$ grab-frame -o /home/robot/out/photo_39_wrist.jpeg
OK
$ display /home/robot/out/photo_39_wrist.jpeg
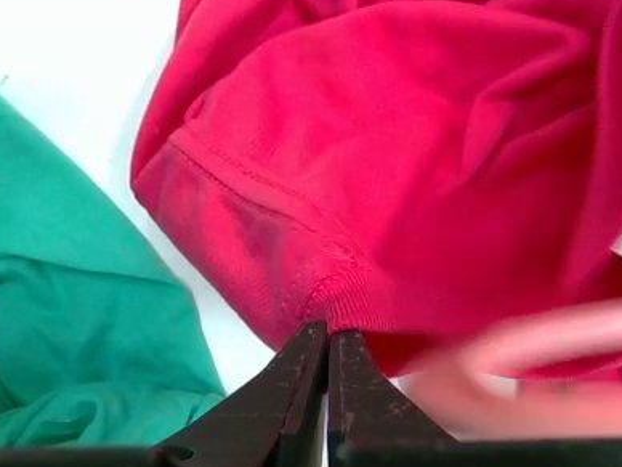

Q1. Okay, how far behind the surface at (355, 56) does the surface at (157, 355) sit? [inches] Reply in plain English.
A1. Roughly 2.3 inches.

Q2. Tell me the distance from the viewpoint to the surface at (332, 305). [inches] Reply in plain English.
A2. It's roughly 6.1 inches from the lens.

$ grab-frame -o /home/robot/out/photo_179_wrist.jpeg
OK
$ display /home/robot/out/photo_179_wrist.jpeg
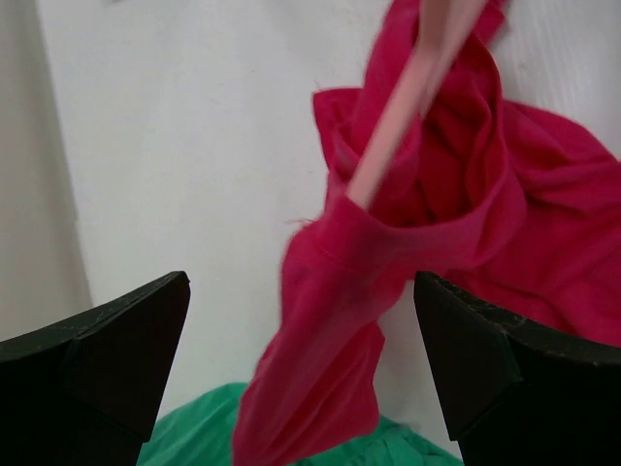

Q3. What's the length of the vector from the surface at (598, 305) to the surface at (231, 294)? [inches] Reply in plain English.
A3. Straight line: 13.3 inches.

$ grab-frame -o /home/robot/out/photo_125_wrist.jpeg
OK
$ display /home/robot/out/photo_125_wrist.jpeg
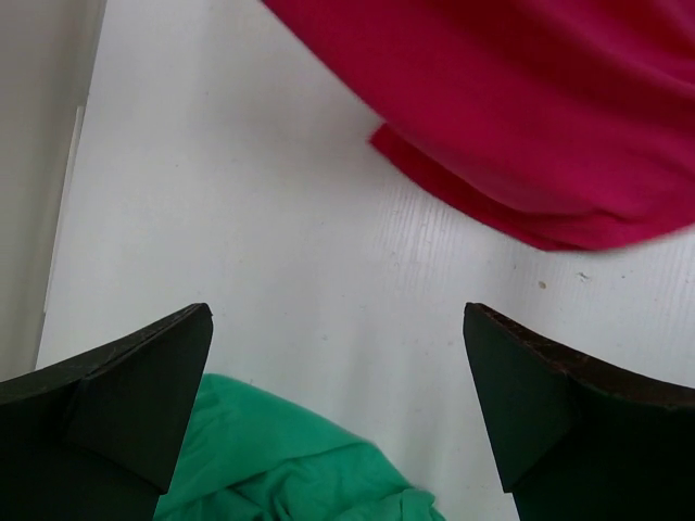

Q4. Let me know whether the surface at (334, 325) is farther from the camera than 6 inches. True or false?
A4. True.

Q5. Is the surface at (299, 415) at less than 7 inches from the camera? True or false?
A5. False.

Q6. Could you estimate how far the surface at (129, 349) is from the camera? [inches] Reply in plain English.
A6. About 3.9 inches from the camera.

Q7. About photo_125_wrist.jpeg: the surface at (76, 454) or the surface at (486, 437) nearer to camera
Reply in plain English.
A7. The surface at (76, 454) is closer.

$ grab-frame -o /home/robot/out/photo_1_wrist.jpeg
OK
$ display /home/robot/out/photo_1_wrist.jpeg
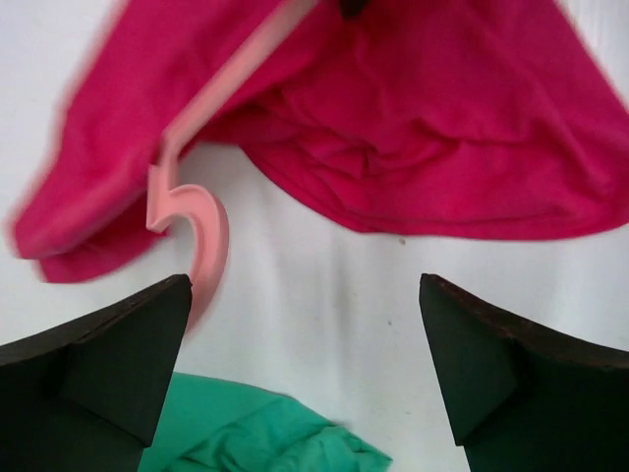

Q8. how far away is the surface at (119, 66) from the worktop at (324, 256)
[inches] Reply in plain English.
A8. ~8.7 inches

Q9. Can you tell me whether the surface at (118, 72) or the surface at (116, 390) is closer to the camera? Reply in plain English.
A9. Looks like the surface at (116, 390).

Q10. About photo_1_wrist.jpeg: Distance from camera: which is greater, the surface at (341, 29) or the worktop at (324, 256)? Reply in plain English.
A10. I think the worktop at (324, 256).

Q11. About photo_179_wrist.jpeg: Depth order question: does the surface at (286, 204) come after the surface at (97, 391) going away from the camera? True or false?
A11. True.

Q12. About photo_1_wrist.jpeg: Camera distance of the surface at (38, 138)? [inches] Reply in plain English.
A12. Close to 13.8 inches.

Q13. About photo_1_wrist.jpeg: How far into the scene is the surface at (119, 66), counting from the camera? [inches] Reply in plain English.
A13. About 11.7 inches from the camera.

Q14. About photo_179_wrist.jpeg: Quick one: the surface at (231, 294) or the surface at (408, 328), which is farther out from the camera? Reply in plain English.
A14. The surface at (231, 294) is more distant.

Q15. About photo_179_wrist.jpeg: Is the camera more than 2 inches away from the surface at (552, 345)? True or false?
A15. True.

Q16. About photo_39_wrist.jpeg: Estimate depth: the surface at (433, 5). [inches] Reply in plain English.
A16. Depth: 8.1 inches.

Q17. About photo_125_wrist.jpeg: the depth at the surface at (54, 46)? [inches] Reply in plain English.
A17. I'd say 18.1 inches.

